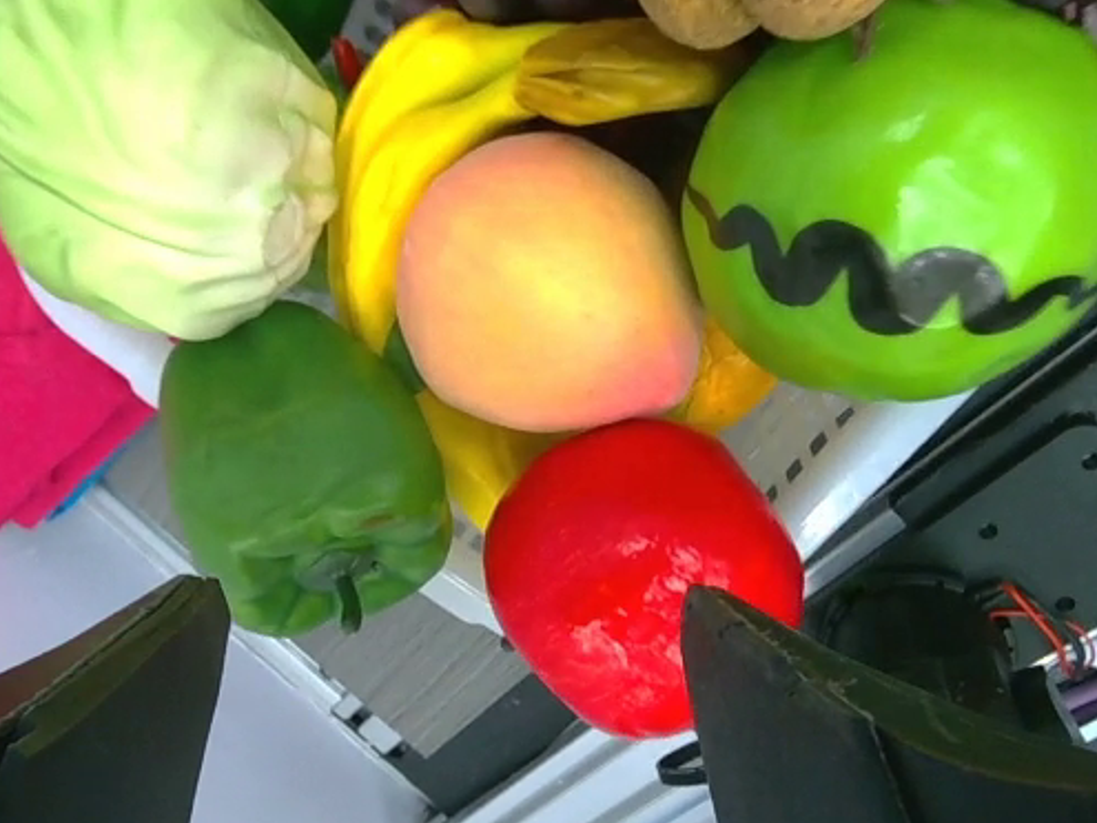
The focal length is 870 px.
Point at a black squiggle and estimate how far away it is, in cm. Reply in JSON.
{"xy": [889, 300], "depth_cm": 15.2}
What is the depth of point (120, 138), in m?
0.188
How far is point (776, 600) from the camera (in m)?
0.198
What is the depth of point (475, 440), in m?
0.247
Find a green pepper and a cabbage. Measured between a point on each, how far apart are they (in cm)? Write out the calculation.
Green pepper: pixel (298, 444), depth ≈ 21.0 cm
Cabbage: pixel (149, 123), depth ≈ 18.7 cm
Gap in the image plane ≈ 7.4 cm
Depth gap = 21.0 − 18.7 = 2.3 cm
Total distance = √(gap in the image plane² + depth gap²) = √(7.4² + 2.3²) = 7.7 cm
